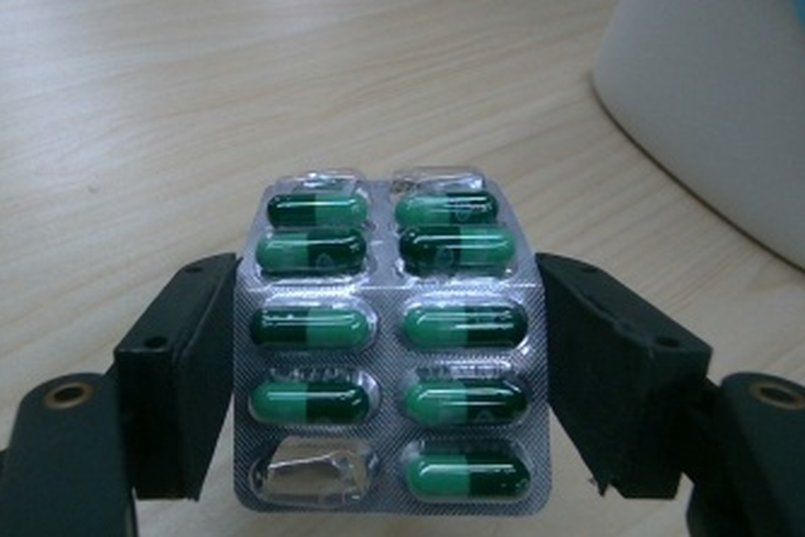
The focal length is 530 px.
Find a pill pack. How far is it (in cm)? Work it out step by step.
Pixel: (389, 391)
Opposite edges: (234, 340), (543, 340)
Size in the image = 543 - 234 = 309 px
True size: about 5.4 cm
Distance from the camera = focal length * true size / size in the image = 530 * 5.4 / 309 = 9.3 cm
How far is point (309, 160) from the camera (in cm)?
21.3
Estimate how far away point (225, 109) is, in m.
0.228
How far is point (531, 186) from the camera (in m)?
0.217
